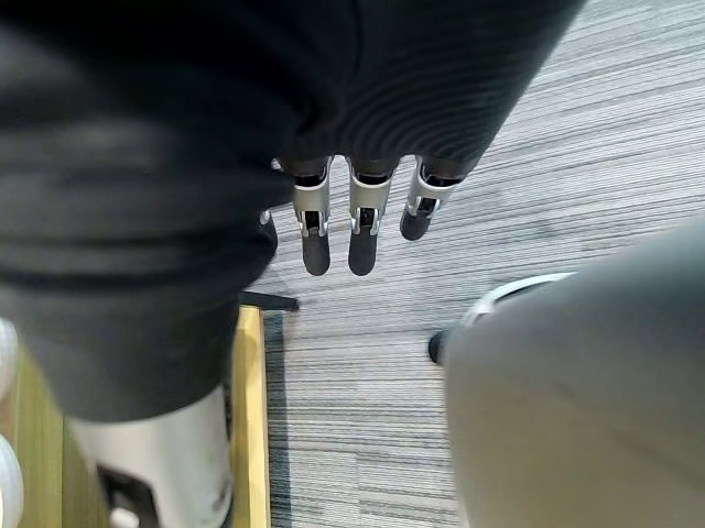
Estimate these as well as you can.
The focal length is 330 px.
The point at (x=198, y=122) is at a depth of 40 millimetres.
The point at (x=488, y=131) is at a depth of 78 millimetres.
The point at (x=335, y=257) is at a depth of 646 millimetres.
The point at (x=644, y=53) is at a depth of 474 millimetres.
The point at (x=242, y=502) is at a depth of 547 millimetres.
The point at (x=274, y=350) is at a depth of 681 millimetres.
